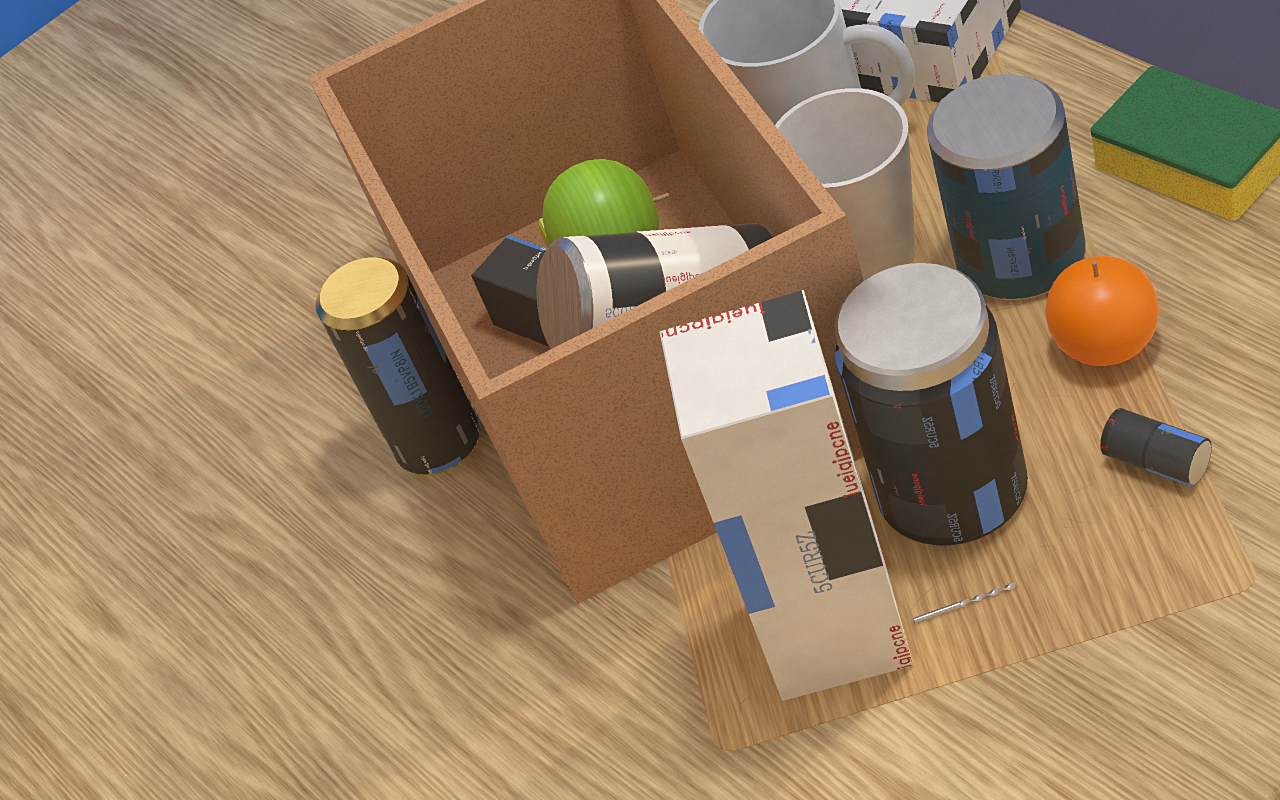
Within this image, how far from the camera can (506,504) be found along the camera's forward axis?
123.4cm

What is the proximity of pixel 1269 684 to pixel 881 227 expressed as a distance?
34.2 cm

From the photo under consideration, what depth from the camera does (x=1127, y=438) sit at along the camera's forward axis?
44.11 inches

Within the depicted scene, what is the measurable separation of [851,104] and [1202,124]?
0.653 feet

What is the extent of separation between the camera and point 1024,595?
3.616ft

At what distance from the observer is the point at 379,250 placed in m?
1.406

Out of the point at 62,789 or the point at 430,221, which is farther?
the point at 430,221

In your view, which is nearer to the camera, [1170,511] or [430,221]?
[1170,511]

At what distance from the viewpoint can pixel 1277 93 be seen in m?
1.660

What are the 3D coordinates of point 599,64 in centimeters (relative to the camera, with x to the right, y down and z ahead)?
(-2.4, -20.2, 132.1)

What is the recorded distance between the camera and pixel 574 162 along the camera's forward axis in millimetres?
1362

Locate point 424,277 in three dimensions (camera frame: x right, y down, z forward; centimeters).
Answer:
(-11.0, -6.3, 111.9)

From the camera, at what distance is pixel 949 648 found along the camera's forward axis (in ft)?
3.586

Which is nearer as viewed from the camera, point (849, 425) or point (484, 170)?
point (849, 425)

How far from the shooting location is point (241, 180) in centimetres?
149.1

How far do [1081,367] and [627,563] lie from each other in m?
0.269

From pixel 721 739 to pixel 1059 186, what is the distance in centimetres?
35.1

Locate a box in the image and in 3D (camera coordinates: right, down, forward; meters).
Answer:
(785,493), at (0.065, 0.042, 0.983)
